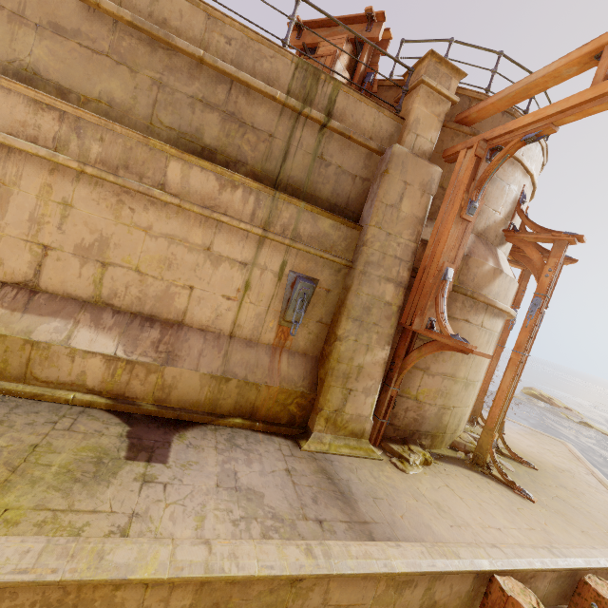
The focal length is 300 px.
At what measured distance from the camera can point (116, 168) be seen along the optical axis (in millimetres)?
4246

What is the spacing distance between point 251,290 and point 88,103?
341 centimetres

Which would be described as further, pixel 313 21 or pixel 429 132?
pixel 313 21

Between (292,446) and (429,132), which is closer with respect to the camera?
(292,446)

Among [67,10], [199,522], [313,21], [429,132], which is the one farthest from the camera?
[313,21]

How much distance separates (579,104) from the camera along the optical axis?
3.80 metres

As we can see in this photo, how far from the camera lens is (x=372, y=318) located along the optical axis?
5.31 meters

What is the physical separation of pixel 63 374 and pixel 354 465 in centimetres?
446

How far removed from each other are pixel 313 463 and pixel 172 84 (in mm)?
5976

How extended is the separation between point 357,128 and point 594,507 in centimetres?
877

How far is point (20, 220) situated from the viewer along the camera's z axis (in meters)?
4.04

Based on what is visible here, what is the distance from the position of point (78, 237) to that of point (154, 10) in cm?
334

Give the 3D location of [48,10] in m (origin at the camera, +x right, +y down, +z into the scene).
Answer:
(-3.29, -3.78, 3.92)

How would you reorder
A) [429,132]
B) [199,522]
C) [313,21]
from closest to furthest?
[199,522], [429,132], [313,21]

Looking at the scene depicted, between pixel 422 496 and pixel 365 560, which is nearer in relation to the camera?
pixel 365 560

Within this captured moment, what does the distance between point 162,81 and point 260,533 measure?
592cm

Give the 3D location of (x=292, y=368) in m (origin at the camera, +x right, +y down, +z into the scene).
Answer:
(-0.21, 1.12, 5.32)

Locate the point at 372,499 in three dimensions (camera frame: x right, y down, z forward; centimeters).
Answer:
(95, 268, 418)

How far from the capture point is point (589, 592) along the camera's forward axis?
4020mm

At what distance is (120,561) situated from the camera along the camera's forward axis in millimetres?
2369

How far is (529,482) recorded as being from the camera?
638 centimetres

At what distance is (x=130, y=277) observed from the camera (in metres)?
4.52

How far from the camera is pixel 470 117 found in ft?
18.5
